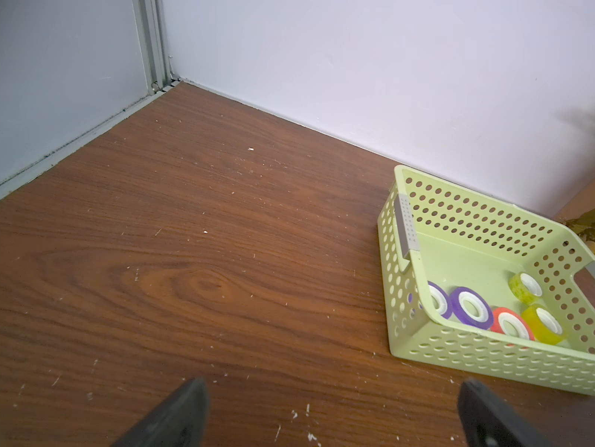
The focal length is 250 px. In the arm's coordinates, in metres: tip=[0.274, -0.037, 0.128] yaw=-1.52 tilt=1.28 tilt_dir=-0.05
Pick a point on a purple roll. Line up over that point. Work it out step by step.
Purple roll: pixel (479, 317)
Where the gripper would land: (279, 441)
Offset right in the image ≈ 0.218 m
Offset up in the image ≈ 0.120 m
Image right, in the arm's axes = (cos(yaw), sin(yaw)) = (cos(-1.52), sin(-1.52)) = (0.051, -0.999)
Image up, in the arm's axes = (-sin(yaw), cos(yaw)) = (0.999, 0.051)
Move = offset right × image right + offset up × image up = 0.218 × (0.051, -0.999) + 0.120 × (0.999, 0.051) = (0.131, -0.212) m
New position = tip + move = (0.274, -0.037) + (0.131, -0.212) = (0.405, -0.249) m
Length of the move = √(0.131² + (-0.212)²) = 0.249 m
Lined up to begin with (within 0.02 m)? 0.249 ≥ 0.02, so no
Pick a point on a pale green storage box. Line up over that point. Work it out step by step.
Pale green storage box: pixel (483, 241)
Where the gripper would land: (279, 441)
Offset right in the image ≈ 0.282 m
Offset up in the image ≈ 0.248 m
Image right, in the arm's axes = (cos(yaw), sin(yaw)) = (cos(-1.52), sin(-1.52)) = (0.051, -0.999)
Image up, in the arm's axes = (-sin(yaw), cos(yaw)) = (0.999, 0.051)
Move = offset right × image right + offset up × image up = 0.282 × (0.051, -0.999) + 0.248 × (0.999, 0.051) = (0.262, -0.269) m
New position = tip + move = (0.274, -0.037) + (0.262, -0.269) = (0.536, -0.306) m
Length of the move = √(0.262² + (-0.269)²) = 0.376 m
Lined up to begin with (within 0.02 m)? 0.376 ≥ 0.02, so no
